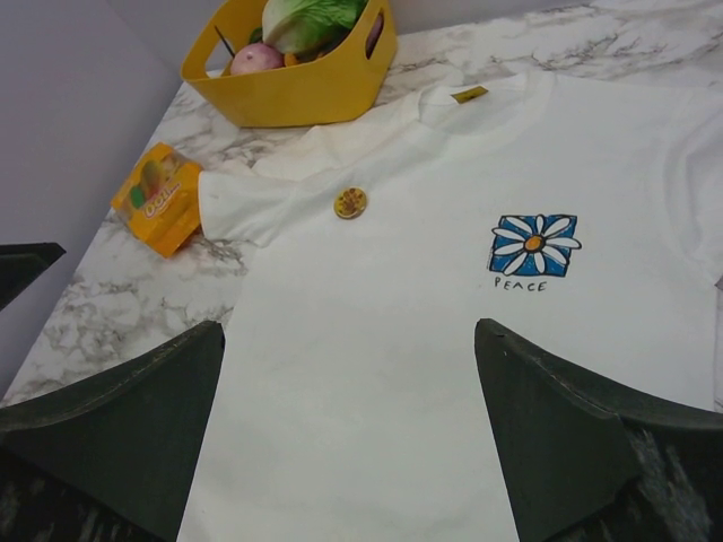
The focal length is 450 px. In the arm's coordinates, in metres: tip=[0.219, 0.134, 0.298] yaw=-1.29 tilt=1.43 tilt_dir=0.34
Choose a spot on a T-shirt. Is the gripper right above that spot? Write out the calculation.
T-shirt: at (543, 208)
Where the gripper would land: (489, 457)
Gap right in the picture ≈ 0.093 m
Gap up in the picture ≈ 0.233 m
Picture right, in the arm's axes = (cos(yaw), sin(yaw)) = (cos(-1.29), sin(-1.29)) = (0.277, -0.961)
Picture up, in the arm's axes = (-sin(yaw), cos(yaw)) = (0.961, 0.277)
Move = gap right * picture right + gap up * picture up = 0.093 * (0.277, -0.961) + 0.233 * (0.961, 0.277) = (0.250, -0.025) m
Goal = tip + move = (0.219, 0.134) + (0.250, -0.025) = (0.469, 0.109) m
Distance to move = sqrt(0.250^2 + (-0.025)^2) = 0.251 m
Lined up (within 0.02 m)? 0.251 >= 0.02, so no
